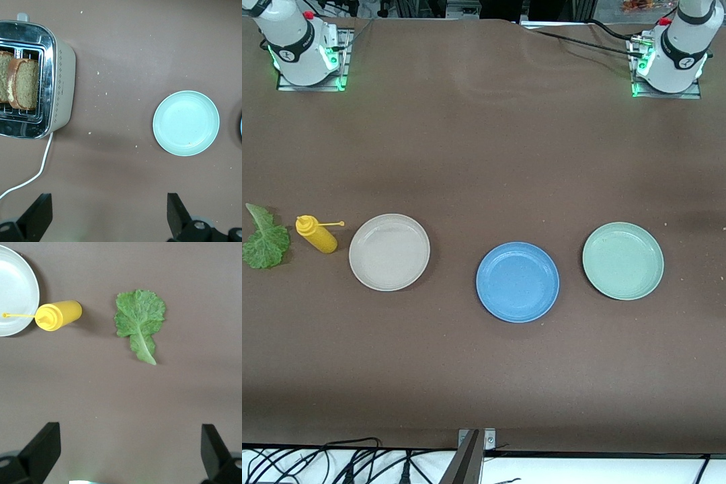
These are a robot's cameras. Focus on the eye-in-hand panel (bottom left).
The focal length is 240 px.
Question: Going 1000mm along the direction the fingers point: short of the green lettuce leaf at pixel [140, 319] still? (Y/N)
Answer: N

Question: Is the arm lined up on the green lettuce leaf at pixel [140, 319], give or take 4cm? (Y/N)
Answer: N

